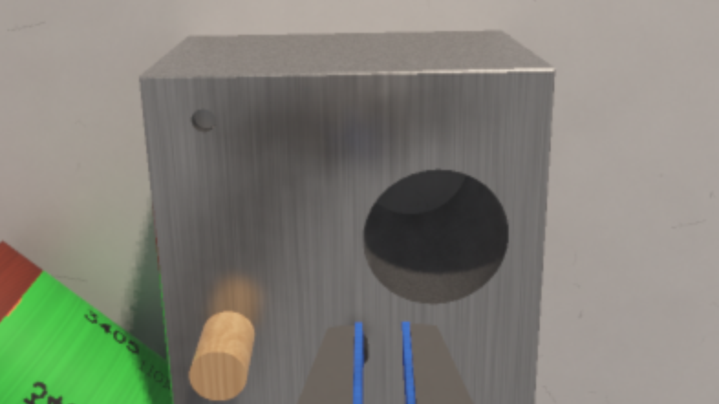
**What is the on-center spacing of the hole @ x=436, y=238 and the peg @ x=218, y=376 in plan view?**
around 2 inches

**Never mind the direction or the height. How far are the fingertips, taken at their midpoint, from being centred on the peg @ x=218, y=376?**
around 2 inches

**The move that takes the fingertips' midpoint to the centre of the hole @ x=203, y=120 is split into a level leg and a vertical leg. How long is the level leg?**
around 2 inches

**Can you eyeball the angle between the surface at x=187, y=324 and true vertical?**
around 90°

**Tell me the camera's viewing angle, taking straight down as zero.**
around 22°

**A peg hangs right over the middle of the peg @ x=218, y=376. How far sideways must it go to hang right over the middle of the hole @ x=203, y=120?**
around 2 inches

